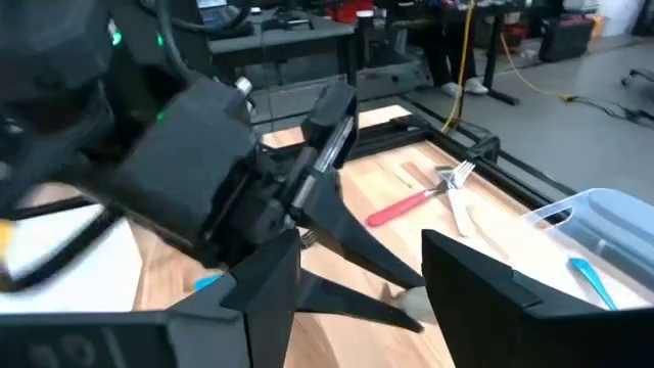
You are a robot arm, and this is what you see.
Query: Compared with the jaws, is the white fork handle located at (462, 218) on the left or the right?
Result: Right
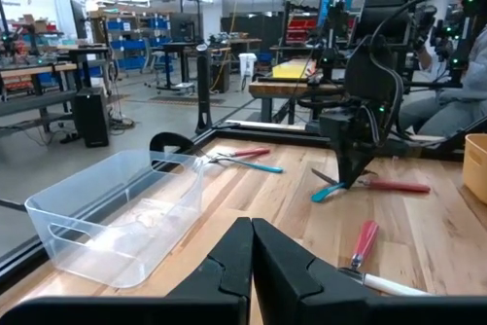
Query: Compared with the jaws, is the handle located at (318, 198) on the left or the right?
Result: Right
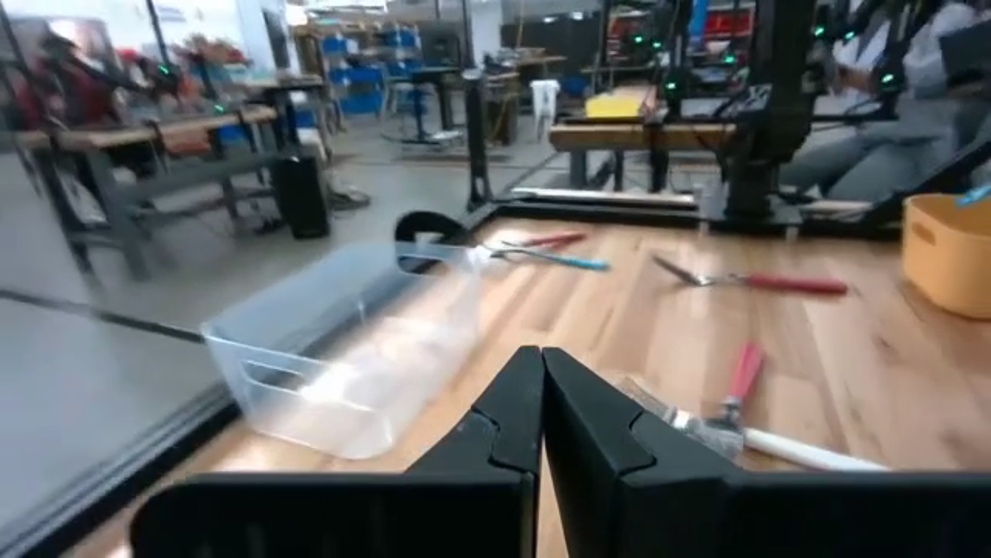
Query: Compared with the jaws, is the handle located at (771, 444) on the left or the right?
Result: Right
